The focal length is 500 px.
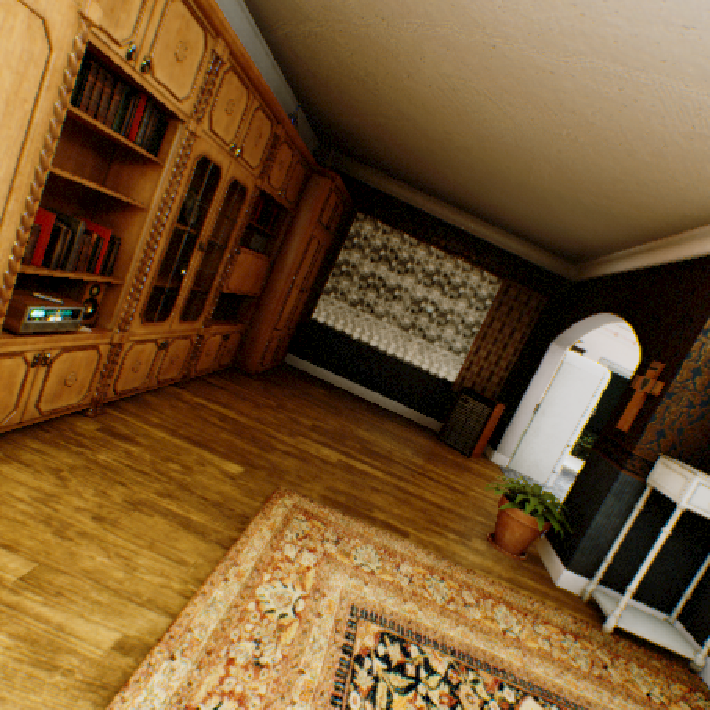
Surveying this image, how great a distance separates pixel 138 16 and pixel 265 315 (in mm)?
3812

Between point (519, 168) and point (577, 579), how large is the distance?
12.4 feet

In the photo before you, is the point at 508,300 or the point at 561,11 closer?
the point at 561,11

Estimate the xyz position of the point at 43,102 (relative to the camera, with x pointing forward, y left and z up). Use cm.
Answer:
(191, 106, 85)

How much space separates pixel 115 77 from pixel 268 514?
2.56 meters

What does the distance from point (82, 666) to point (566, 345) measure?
701 cm

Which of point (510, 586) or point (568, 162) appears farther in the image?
point (568, 162)

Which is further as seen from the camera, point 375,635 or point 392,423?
point 392,423

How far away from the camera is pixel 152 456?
10.9ft

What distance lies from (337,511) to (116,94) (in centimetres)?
277

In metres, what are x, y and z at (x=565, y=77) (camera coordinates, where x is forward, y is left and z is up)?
(3.17, -1.30, 1.67)

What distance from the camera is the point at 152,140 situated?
3191mm

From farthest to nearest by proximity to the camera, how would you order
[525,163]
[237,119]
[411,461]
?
[411,461] > [525,163] > [237,119]

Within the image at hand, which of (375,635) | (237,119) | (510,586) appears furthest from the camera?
(237,119)

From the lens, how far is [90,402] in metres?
3.49

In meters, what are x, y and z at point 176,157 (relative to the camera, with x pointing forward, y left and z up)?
(3.32, 1.08, 1.19)

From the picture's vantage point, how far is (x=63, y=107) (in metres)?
1.98

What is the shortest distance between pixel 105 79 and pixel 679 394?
165 inches

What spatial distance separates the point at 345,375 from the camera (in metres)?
8.12

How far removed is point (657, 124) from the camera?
314cm

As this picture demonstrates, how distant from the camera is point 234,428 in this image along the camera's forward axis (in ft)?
14.5

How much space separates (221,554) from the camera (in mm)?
2576

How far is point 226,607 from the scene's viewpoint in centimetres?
216
